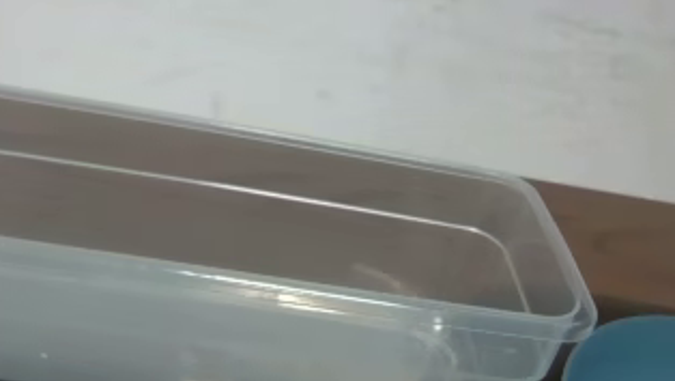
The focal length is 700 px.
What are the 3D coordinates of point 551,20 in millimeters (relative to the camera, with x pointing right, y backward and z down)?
(172, -572, -135)

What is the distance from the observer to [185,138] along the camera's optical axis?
1.162 feet

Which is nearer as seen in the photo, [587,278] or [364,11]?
[587,278]

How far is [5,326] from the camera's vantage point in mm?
253

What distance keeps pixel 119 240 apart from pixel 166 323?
13.9 centimetres

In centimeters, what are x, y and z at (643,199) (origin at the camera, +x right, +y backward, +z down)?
(28.0, -63.3, 0.8)

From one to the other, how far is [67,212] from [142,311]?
0.14 meters

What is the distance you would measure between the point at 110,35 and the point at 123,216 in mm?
256

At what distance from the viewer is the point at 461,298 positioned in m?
0.36

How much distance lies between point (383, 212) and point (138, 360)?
15.5 centimetres

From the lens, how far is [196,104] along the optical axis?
60.0 centimetres

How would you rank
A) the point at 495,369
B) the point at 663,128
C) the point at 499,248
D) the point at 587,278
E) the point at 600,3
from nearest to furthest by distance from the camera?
the point at 495,369 → the point at 499,248 → the point at 587,278 → the point at 600,3 → the point at 663,128

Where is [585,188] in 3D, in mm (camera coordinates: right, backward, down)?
(226, -633, -1)

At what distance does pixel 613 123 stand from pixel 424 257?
0.32 m

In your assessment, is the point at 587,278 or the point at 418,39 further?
the point at 418,39

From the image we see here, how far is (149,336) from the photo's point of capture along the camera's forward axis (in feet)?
0.83

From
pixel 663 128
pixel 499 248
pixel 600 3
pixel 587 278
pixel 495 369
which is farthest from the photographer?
pixel 663 128

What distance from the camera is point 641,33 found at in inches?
22.69

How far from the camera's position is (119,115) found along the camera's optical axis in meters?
0.35

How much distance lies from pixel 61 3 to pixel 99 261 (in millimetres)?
391

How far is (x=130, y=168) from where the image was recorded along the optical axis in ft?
1.18

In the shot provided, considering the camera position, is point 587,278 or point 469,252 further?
point 587,278

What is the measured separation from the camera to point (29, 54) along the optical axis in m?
0.58
